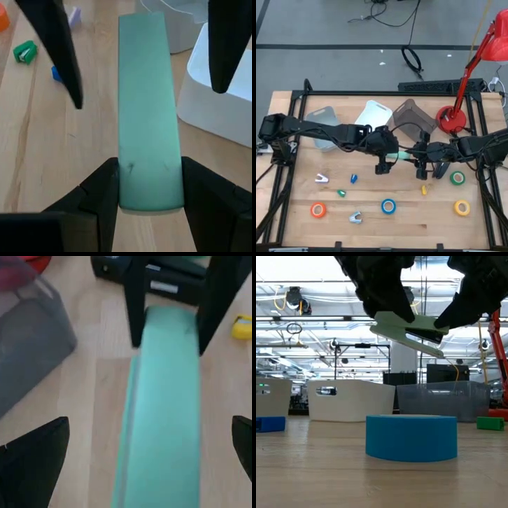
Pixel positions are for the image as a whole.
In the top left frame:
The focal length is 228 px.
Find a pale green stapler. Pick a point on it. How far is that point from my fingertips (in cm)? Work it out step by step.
Where the fingertips would meet: at (148, 165), depth ~ 10.9 cm
Pale green stapler: at (146, 104), depth ~ 10.9 cm
Ahead = object depth - fingertip depth = 10.9 - 10.9 = 0.0 cm
Right of the fingertips ~ -0.1 cm
Down from the fingertips ~ -2.9 cm
Straight-line distance = sqrt(ahead**2 + right**2 + down**2) = sqrt(0.0**2 + (-0.1)**2 + (-2.9)**2) = 2.9 cm
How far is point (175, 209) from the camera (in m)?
0.09
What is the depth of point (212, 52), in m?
0.13
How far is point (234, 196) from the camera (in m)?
0.07
